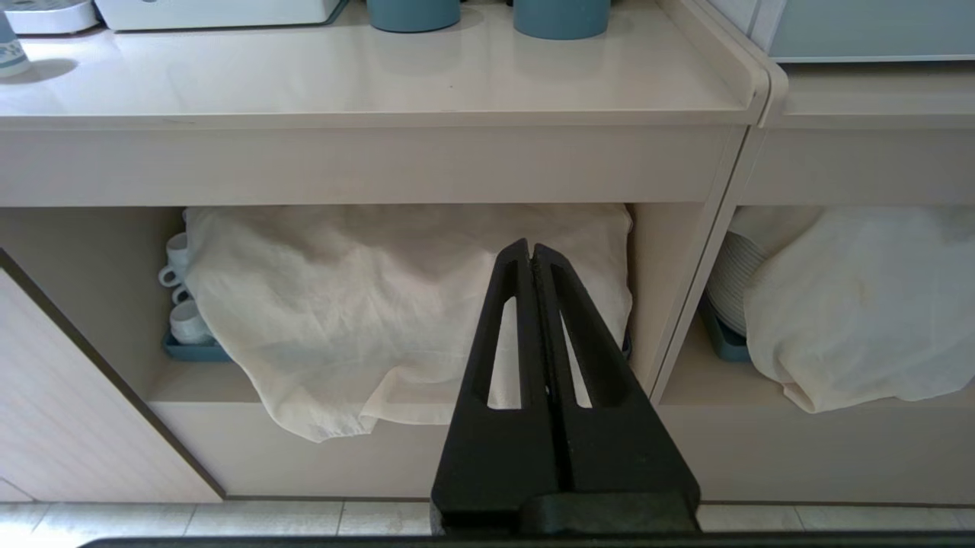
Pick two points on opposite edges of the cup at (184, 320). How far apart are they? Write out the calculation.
True span ≈ 7.5 cm
Opposite edges: (177, 305), (197, 344)
Span in pixels = √((197 - 177)² + (344 - 305)²) = 44 px
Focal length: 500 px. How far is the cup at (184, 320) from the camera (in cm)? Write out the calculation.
Depth = focal length × true span / span in pixels = 500 × 7.5 / 44 = 85.2 cm
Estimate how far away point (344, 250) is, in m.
0.761
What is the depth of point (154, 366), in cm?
83.4
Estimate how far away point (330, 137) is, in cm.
47.2
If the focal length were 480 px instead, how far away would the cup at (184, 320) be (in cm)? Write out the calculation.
Depth = focal length × true span / span in pixels = 480 × 7.5 / 44 = 81.8 cm
